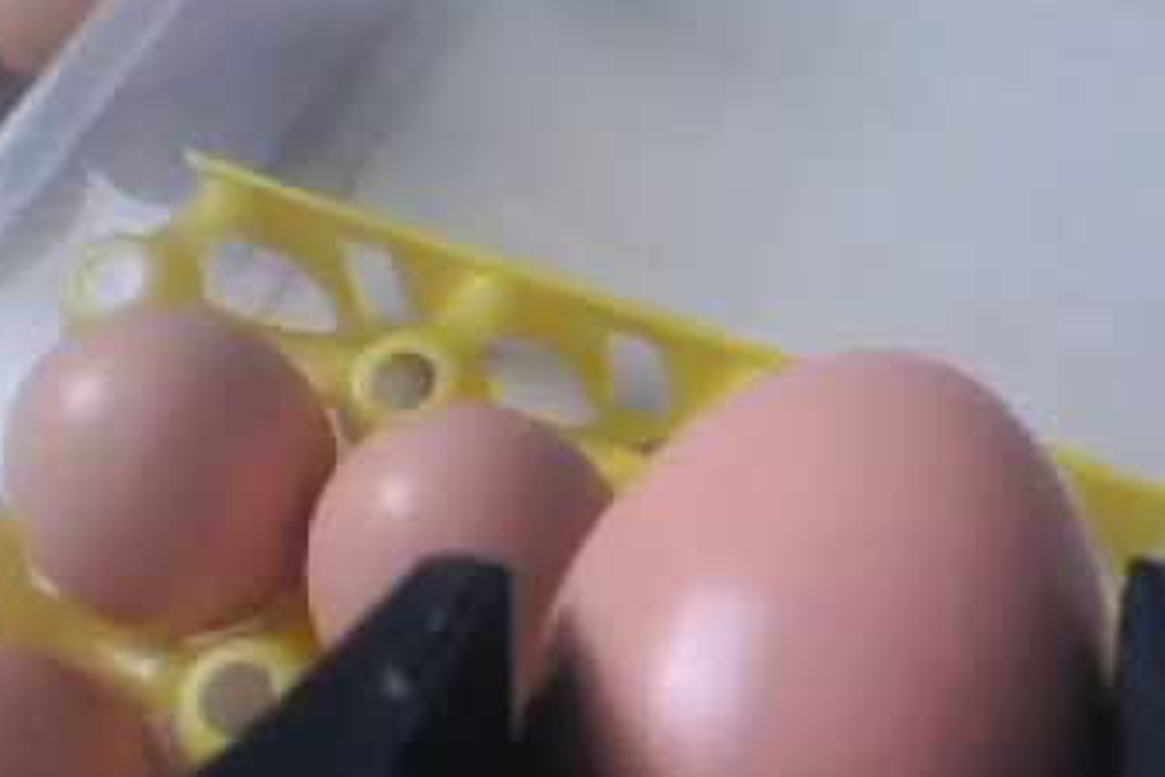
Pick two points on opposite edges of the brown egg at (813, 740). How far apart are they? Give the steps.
True span: about 3.9 cm
Opposite edges: (518, 740), (1107, 740)
Span in pixels = 1107 - 518 = 589 px
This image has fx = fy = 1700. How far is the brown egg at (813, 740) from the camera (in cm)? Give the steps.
Depth = focal length * true span / span in pixels = 1700 * 3.9 / 589 = 11.3 cm
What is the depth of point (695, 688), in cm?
10.6
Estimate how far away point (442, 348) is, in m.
0.254
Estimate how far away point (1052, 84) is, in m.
0.326
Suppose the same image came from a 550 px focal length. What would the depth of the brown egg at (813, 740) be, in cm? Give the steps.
Depth = focal length * true span / span in pixels = 550 * 3.9 / 589 = 3.6 cm
